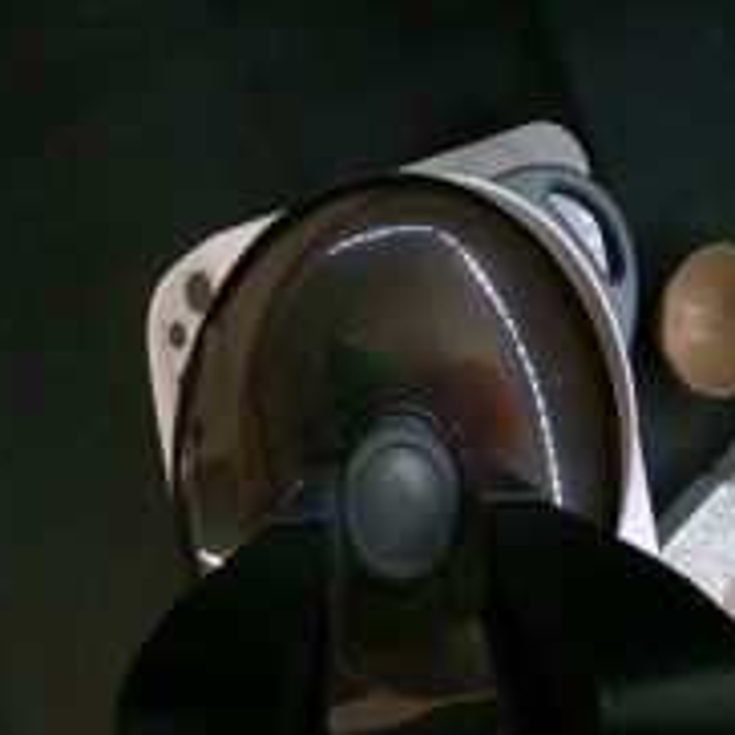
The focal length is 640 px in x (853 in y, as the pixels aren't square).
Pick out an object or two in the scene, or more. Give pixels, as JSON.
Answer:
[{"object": "pot lid", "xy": [397, 446]}]

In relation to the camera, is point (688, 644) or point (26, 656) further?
point (26, 656)

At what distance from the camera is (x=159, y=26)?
11.29 inches

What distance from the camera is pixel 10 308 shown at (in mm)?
283

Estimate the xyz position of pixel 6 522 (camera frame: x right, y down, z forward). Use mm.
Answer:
(-160, 52, 277)

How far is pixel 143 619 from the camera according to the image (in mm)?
272

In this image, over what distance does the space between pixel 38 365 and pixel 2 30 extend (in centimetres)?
11.5

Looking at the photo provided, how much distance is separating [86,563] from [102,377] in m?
0.06

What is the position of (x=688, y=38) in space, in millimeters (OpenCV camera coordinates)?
(137, -105, 274)

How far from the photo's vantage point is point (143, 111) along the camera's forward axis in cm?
28.5

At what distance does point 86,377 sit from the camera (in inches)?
10.98

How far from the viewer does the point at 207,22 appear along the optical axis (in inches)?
11.24

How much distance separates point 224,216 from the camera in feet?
0.92

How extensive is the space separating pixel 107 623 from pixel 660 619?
25.4 centimetres

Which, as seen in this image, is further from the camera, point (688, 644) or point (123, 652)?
point (123, 652)

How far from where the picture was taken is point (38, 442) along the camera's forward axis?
279 mm
